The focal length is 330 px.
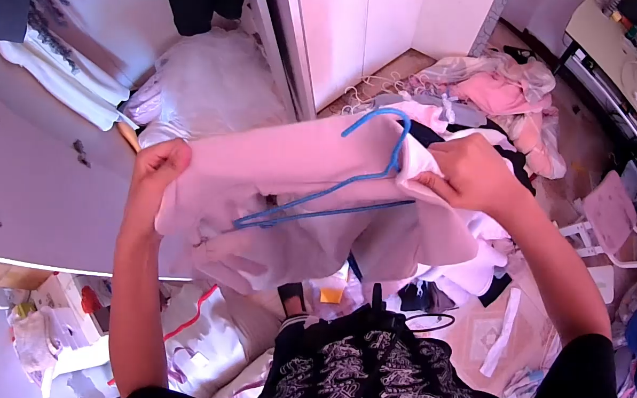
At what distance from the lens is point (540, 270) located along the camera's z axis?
1.117 feet

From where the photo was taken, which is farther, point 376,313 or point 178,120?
point 178,120

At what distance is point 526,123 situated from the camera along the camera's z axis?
1488 mm

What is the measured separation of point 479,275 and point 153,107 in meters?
1.73

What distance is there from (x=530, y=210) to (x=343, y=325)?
0.35m

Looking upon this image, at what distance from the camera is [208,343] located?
47.34 inches

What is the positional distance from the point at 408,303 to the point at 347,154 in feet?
4.45

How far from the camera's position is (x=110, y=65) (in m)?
1.16

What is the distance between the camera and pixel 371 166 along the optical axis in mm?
375

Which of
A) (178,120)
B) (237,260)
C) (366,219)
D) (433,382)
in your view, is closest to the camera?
(433,382)

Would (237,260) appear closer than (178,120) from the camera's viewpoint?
Yes

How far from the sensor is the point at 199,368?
3.931ft

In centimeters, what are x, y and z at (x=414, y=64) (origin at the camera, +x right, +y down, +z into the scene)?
(62.1, -85.5, 192.3)

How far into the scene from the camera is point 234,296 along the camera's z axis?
1.43 m

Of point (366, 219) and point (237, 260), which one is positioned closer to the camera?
point (237, 260)

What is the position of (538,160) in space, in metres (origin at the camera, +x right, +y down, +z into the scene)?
(1.215, -0.186, 1.517)

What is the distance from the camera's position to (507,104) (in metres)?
1.53

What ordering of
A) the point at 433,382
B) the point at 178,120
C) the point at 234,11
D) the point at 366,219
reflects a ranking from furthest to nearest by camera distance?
the point at 178,120 → the point at 234,11 → the point at 366,219 → the point at 433,382

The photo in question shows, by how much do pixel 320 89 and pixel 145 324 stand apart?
1.33 m

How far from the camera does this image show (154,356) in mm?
361

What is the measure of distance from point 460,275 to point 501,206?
120.4 cm

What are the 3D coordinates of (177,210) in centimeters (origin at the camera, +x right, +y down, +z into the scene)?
(-15.5, 1.5, 34.0)

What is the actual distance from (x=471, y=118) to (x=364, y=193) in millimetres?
1409
